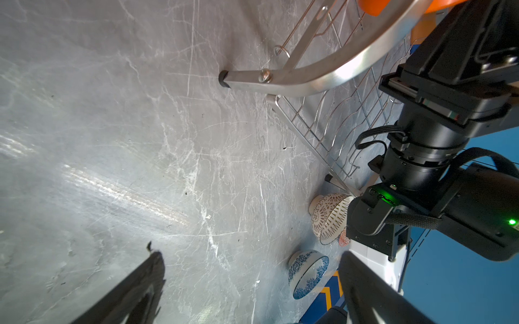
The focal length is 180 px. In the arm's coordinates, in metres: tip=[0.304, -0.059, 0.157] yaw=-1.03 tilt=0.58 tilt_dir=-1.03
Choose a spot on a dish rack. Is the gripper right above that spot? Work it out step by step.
Dish rack: at (305, 90)
Going straight down, the gripper lands at: (178, 154)
Error right in the image ~ 0.055 m
Error up in the image ~ 0.073 m
Image right, in the arm's axes = (cos(yaw), sin(yaw)) = (cos(-1.03), sin(-1.03)) = (0.515, -0.857)
Image up, in the arm's axes = (-sin(yaw), cos(yaw)) = (0.857, 0.515)
Move = error right * image right + error up * image up = 0.055 * (0.515, -0.857) + 0.073 * (0.857, 0.515) = (0.091, -0.010) m
Target = tip + move = (0.304, -0.059) + (0.091, -0.010) = (0.395, -0.069) m
Length of the move = sqrt(0.091**2 + (-0.010)**2) = 0.092 m
Lined up (within 0.02 m)? 0.092 >= 0.02, so no
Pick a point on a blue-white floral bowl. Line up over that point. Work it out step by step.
Blue-white floral bowl: at (309, 262)
Going straight down, the gripper lands at: (178, 154)
Error right in the image ~ 0.219 m
Error up in the image ~ -0.289 m
Image right, in the arm's axes = (cos(yaw), sin(yaw)) = (cos(-1.03), sin(-1.03)) = (0.515, -0.857)
Image up, in the arm's axes = (-sin(yaw), cos(yaw)) = (0.857, 0.515)
Move = error right * image right + error up * image up = 0.219 * (0.515, -0.857) + (-0.289) * (0.857, 0.515) = (-0.135, -0.337) m
Target = tip + move = (0.304, -0.059) + (-0.135, -0.337) = (0.169, -0.396) m
Length of the move = sqrt((-0.135)**2 + (-0.337)**2) = 0.363 m
Lined up before moving (within 0.02 m)? 0.363 >= 0.02, so no
